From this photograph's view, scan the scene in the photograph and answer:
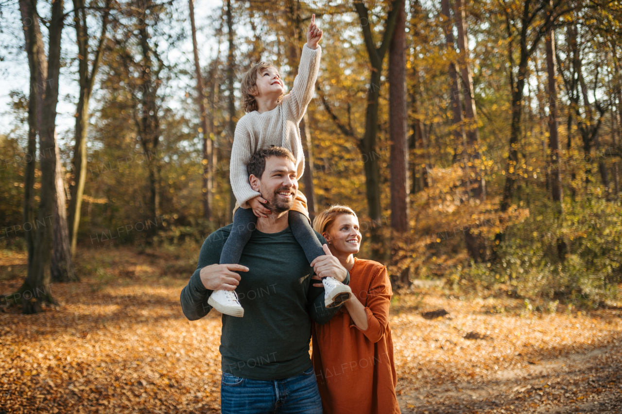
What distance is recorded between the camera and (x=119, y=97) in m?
15.8

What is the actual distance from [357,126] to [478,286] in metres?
8.24

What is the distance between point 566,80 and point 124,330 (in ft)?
52.5

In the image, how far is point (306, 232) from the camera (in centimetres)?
201

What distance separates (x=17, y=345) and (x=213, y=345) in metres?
2.76

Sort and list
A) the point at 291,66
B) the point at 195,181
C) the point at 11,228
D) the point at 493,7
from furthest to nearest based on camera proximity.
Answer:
1. the point at 195,181
2. the point at 11,228
3. the point at 493,7
4. the point at 291,66

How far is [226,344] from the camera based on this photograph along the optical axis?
1.92 m

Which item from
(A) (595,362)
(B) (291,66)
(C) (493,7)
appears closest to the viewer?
(A) (595,362)

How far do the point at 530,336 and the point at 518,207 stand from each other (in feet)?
22.9

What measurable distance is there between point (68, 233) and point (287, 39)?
755 cm

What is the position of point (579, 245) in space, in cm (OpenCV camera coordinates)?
(789, 112, 1096)

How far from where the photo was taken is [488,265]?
10.9 metres

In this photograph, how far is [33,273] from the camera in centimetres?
662

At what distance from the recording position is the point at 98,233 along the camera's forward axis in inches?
640

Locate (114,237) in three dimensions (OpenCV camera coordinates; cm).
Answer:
(-871, 135, 1656)

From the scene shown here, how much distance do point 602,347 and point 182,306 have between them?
7.55 metres

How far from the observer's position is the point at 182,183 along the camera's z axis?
17469 millimetres

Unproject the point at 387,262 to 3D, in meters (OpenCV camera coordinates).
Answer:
(1.85, 1.33, 9.02)

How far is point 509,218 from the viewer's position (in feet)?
34.7

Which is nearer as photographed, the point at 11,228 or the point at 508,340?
the point at 508,340

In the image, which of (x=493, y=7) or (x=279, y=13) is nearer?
(x=279, y=13)

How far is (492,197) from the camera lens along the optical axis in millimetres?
13375
